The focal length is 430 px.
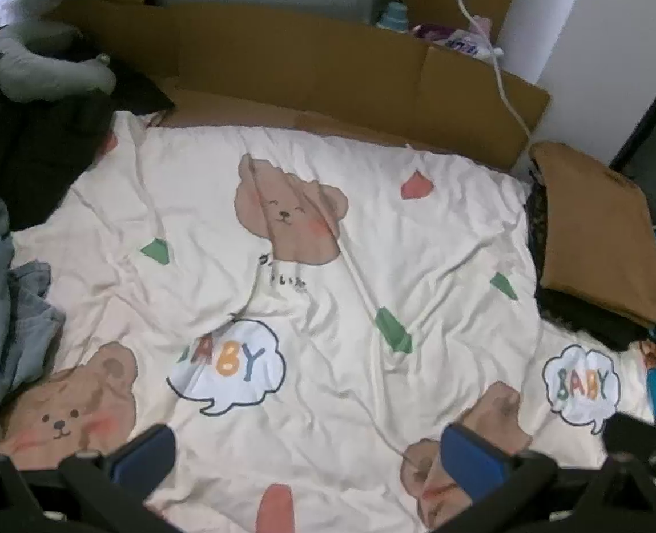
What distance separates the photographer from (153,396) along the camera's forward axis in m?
0.47

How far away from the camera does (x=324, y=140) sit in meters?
0.77

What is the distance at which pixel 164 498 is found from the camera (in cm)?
39.5

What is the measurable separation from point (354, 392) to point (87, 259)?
0.42m

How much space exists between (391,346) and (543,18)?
67.0 centimetres

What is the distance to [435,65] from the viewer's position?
0.69m

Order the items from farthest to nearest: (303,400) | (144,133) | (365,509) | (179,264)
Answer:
(144,133) > (179,264) > (303,400) > (365,509)

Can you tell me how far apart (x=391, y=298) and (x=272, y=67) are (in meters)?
0.52

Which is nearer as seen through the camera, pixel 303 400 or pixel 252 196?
pixel 303 400

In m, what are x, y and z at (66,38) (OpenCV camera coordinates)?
(-0.526, -0.504, 0.669)

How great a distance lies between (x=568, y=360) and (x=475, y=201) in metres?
0.32

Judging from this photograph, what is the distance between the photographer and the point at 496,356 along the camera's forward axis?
564mm

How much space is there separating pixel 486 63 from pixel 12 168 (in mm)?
836

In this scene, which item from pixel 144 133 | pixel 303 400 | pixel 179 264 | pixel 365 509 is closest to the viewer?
pixel 365 509

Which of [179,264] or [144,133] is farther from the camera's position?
[144,133]

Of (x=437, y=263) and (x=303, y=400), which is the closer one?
(x=303, y=400)

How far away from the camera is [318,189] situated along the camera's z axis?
691 millimetres

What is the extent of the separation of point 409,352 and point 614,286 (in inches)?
14.41

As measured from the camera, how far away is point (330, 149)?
0.76 m

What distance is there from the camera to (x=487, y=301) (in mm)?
617

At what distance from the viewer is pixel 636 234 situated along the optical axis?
0.62 m

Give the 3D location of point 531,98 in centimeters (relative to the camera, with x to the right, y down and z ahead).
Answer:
(36.8, -31.6, 66.6)

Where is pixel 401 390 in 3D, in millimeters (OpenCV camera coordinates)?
(95, 156, 517)
